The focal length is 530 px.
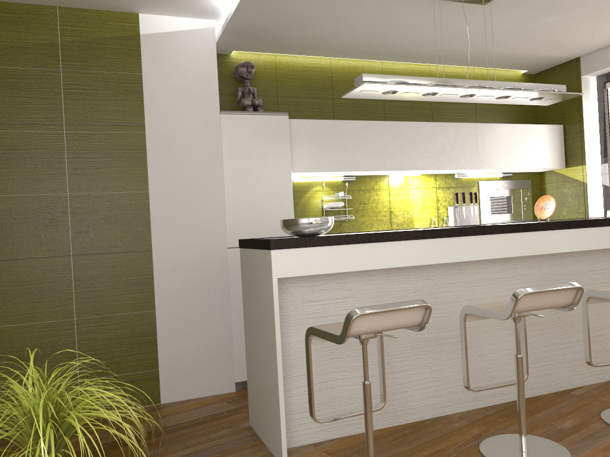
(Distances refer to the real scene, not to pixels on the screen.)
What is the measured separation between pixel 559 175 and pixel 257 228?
10.8 ft

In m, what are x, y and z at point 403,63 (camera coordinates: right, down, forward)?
(0.93, -1.56, 5.01)

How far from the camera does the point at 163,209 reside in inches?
147

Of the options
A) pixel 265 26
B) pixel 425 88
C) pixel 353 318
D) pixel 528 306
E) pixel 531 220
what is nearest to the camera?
pixel 353 318

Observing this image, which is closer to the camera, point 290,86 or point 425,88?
point 425,88

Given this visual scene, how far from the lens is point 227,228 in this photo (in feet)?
12.8

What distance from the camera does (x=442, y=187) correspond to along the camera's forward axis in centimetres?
513

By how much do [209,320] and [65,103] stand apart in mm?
1786

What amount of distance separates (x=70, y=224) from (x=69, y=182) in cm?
28

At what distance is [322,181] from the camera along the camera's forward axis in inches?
185

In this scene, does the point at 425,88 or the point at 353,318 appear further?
the point at 425,88

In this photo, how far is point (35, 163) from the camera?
136 inches

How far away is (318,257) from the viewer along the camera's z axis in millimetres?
2704

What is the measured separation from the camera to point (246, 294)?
10.3ft

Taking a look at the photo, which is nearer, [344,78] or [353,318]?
[353,318]

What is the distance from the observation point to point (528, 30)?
4247mm

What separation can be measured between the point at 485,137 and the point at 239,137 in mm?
2381

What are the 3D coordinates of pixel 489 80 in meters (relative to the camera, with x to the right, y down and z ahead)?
(1.88, -1.51, 5.36)

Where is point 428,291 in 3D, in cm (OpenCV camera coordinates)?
(74, 38, 317)

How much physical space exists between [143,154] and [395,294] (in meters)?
1.99

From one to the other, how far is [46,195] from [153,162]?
0.73m

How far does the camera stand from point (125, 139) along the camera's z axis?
3662 mm

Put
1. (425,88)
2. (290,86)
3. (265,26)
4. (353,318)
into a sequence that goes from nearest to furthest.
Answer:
(353,318)
(425,88)
(265,26)
(290,86)
